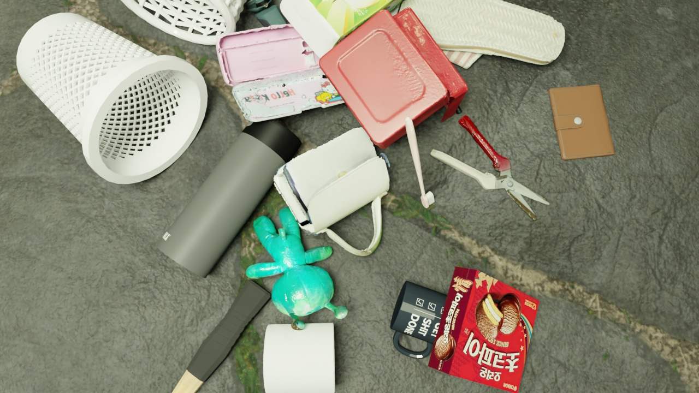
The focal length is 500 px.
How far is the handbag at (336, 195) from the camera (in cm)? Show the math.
Opposite edges: (309, 150), (373, 252)
True size parallel to the image plane ≈ 17.4 cm
Size in pixels = √((373 - 309)² + (252 - 150)²) = 120 px
Distance = focal length × true size / size in pixels = 500 × 17.4 / 120 = 72.5 cm
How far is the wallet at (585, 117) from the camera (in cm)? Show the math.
Opposite edges: (574, 86), (588, 157)
True size parallel to the image plane ≈ 11.6 cm
Size in pixels = √((588 - 574)² + (157 - 86)²) = 72 px
Distance = focal length × true size / size in pixels = 500 × 11.6 / 72 = 80.6 cm
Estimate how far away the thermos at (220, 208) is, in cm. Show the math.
Opposite edges: (281, 122), (178, 264)
True size parallel to the image plane ≈ 25.5 cm
Size in pixels = √((281 - 178)² + (264 - 122)²) = 175 px
Distance = focal length × true size / size in pixels = 500 × 25.5 / 175 = 72.9 cm
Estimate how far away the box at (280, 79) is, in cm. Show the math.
Opposite edges: (224, 80), (319, 58)
True size parallel to the image plane ≈ 14.7 cm
Size in pixels = √((319 - 224)² + (80 - 58)²) = 98 px
Distance = focal length × true size / size in pixels = 500 × 14.7 / 98 = 75.0 cm
